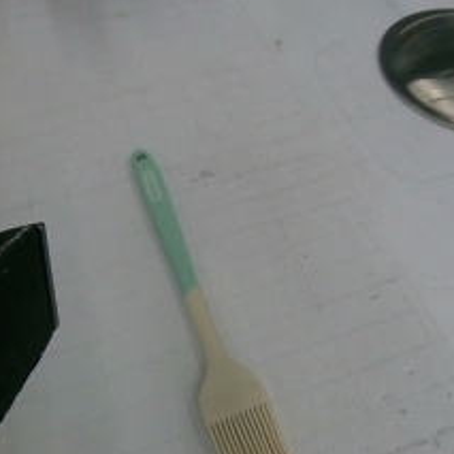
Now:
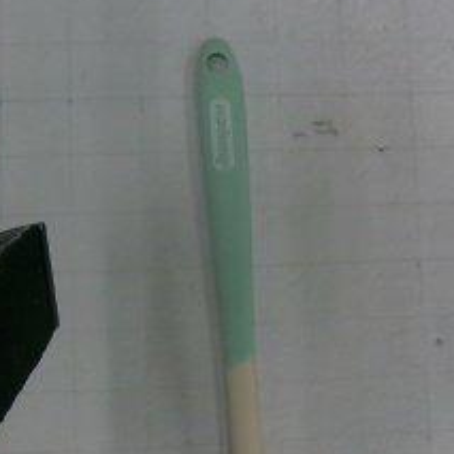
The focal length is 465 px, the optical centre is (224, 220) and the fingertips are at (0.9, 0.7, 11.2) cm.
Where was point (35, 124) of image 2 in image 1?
[51, 211]
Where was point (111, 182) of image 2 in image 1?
[98, 226]
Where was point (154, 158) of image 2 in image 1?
[118, 208]
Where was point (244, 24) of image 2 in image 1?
[152, 141]
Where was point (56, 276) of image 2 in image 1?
[56, 277]
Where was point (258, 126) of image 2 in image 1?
[171, 180]
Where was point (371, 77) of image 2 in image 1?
[223, 148]
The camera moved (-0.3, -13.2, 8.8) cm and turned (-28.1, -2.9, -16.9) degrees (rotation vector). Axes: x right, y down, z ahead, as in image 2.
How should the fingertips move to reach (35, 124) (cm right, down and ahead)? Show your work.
Same point in image 1: (51, 211)
Lens distortion: small
Corrected for the turn = (51, 211) rotated by (28.1, 2.9, 16.9) degrees = (99, -93)
Parallax in y = -93 - 124 = -217 px
Pixels from centre = -93 - 220 = -313 px
Depth = (focal length * move down - pixels from centre * move ahead) / parallax = (465 * (-13.2) - (-313) * 8.8) / (-217) = (-6138 - (-2754.4)) / (-217) = -3383.6 / (-217) = 15.6 cm
Right of the camera = (x - centre x) * depth / focal length = (35 - 224) * 15.6 / 465 = -6.3 cm
Down from the camera = (y - centre y) * depth / focal length = (124 - 220) * 15.6 / 465 = -3.2 cm
Offset = (right, down, depth) - fingertips = (-6.3, -3.2, 15.6) - (0.9, 0.7, 11.2) = (-7.2, -3.9, 4.4) cm
If I closed now, would that point be between the fingertips? no
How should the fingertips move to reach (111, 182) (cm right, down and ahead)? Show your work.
Same point in image 1: (98, 226)
Lens distortion: small
Corrected for the turn = (98, 226) rotated by (28.1, 2.9, 16.9) degrees = (148, -57)
Parallax in y = -57 - 182 = -239 px
Pixels from centre = -57 - 220 = -277 px
Depth = (focal length * move down - pixels from centre * move ahead) / parallax = (465 * (-13.2) - (-277) * 8.8) / (-239) = (-6138 - (-2437.6)) / (-239) = -3700.4 / (-239) = 15.5 cm
Right of the camera = (x - centre x) * depth / focal length = (111 - 224) * 15.5 / 465 = -3.8 cm
Down from the camera = (y - centre y) * depth / focal length = (182 - 220) * 15.5 / 465 = -1.3 cm
Offset = (right, down, depth) - fingertips = (-3.8, -1.3, 15.5) - (0.9, 0.7, 11.2) = (-4.7, -2.0, 4.3) cm
If I closed now, would that point be between the fingertips? no
